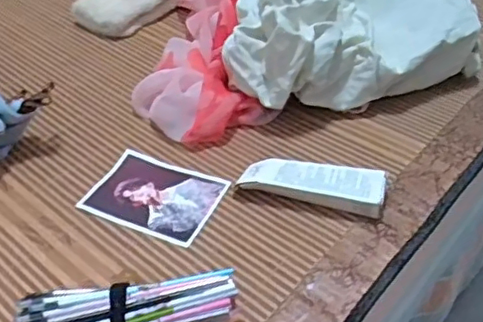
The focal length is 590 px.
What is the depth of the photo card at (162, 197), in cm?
49.8
